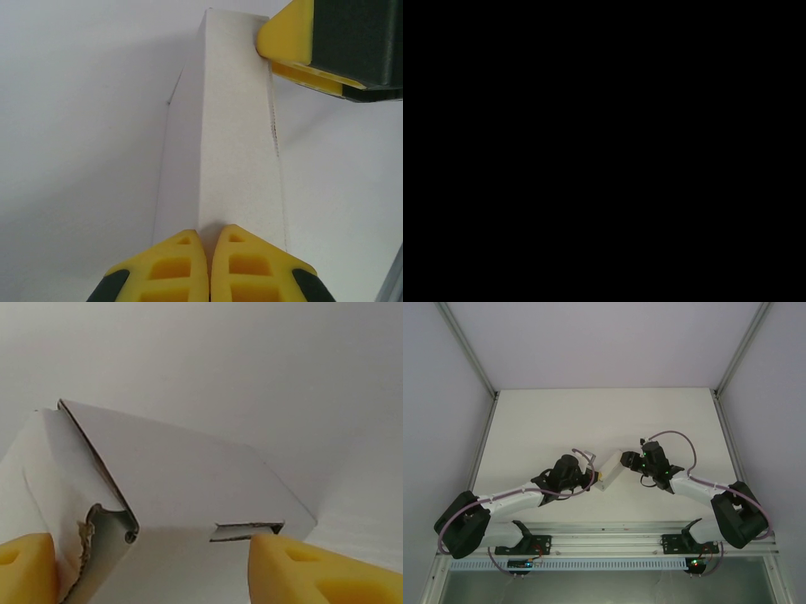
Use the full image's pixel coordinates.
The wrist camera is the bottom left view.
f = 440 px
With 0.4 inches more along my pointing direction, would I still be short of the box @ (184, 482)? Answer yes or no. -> yes
